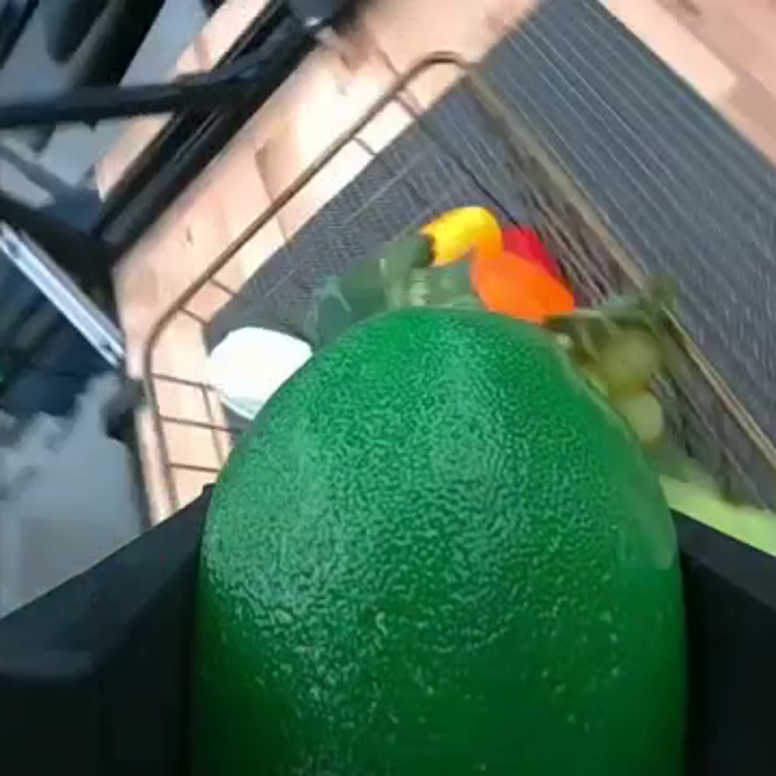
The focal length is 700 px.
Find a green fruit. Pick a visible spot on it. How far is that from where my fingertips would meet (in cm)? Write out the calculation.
Where the fingertips would meet: pixel (424, 512), depth ≈ 10.9 cm
Green fruit: pixel (436, 563), depth ≈ 7.1 cm
Forward = object depth − fingertip depth = 7.1 − 10.9 = -3.8 cm
Right of the fingertips ≈ -0.2 cm
Down from the fingertips ≈ -0.1 cm
Straight-line distance = √(forward² + right² + down²) = √((-3.8)² + (-0.2)² + (-0.1)²) = 3.8 cm
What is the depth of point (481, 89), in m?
0.447
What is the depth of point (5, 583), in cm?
227.5
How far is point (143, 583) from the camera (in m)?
0.072
